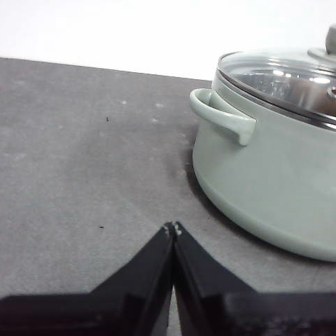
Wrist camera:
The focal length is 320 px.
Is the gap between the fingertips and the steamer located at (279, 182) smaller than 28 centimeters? yes
